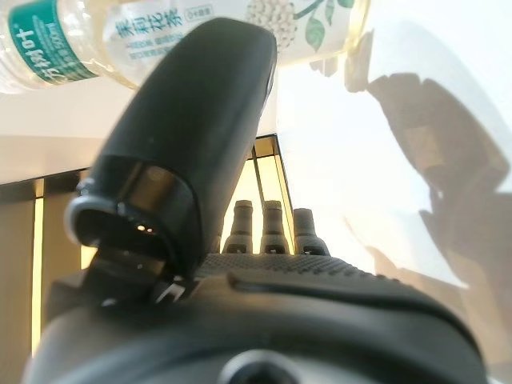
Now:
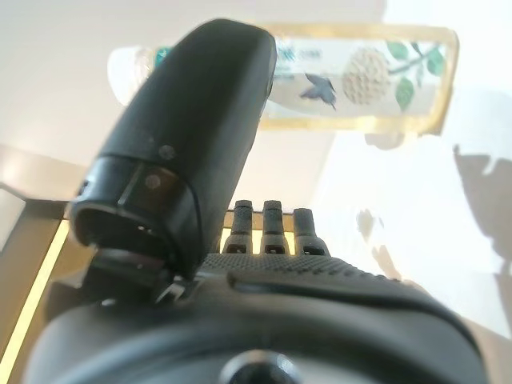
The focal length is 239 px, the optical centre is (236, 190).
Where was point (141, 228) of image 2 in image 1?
on the gripper
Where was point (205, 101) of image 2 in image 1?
on the gripper
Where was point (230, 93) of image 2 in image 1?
on the gripper
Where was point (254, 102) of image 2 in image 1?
on the gripper
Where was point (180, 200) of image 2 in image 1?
on the gripper
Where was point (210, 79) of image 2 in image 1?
on the gripper
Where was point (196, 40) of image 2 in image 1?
on the gripper
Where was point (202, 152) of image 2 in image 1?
on the gripper
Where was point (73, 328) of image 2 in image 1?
on the gripper
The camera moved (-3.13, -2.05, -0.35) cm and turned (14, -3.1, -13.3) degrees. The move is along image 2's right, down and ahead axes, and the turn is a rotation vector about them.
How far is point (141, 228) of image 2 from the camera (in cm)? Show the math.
Same point in image 1: it moves with the camera, so can't triangulate
Depth by eye ≈ 5.5 cm
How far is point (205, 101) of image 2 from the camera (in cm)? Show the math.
Same point in image 1: it moves with the camera, so can't triangulate
Depth by eye ≈ 6.6 cm
